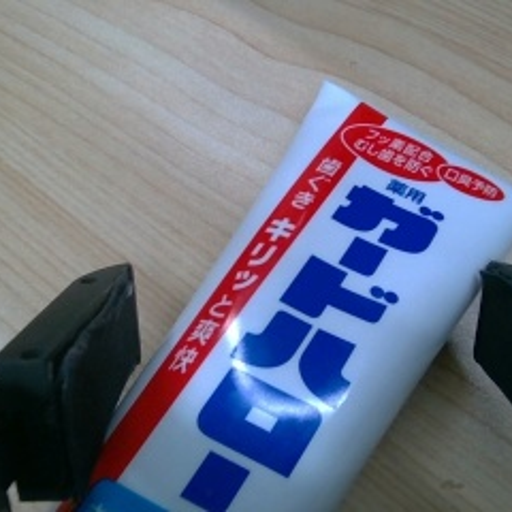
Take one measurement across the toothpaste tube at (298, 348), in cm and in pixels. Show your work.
Real size ≈ 4.2 cm
Edges: (201, 286), (397, 411)
Apparent size = √((397 - 201)² + (411 - 286)²) = 232 px
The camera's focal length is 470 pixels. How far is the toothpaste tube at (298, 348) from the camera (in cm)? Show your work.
Distance = focal length × real size / apparent size = 470 × 4.2 / 232 = 8.5 cm
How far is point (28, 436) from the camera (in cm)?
6.1
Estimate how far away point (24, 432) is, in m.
0.061
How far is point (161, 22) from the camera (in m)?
0.138
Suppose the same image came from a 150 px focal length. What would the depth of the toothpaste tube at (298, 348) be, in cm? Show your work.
Distance = focal length × real size / apparent size = 150 × 4.2 / 232 = 2.7 cm
